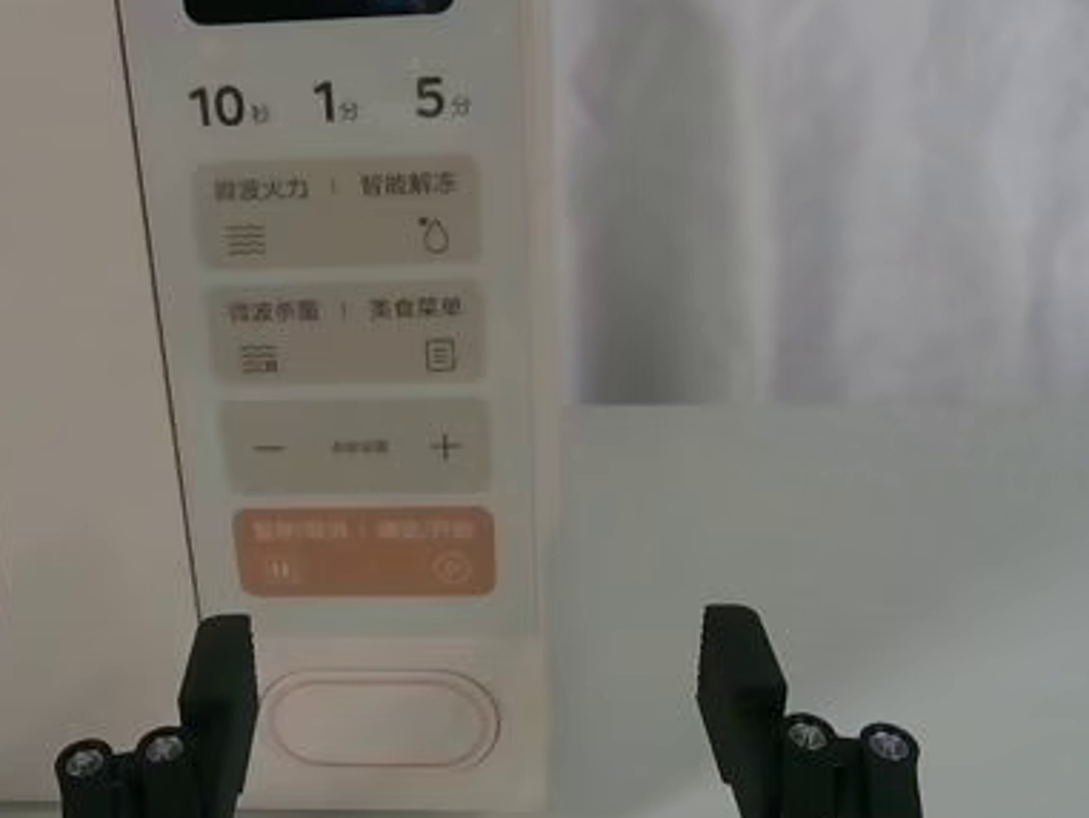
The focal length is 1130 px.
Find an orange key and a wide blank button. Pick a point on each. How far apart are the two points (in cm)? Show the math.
Orange key: pixel (364, 553), depth ~ 25.5 cm
Wide blank button: pixel (381, 719), depth ~ 27.0 cm
Difference across the image ~ 4.4 cm
Depth difference = 27.0 - 25.5 = 1.5 cm
Total distance = sqrt(difference across the image**2 + depth difference**2) = sqrt(4.4**2 + 1.5**2) = 4.6 cm
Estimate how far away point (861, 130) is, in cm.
55.8
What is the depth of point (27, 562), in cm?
26.4
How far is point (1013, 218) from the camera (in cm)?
56.4
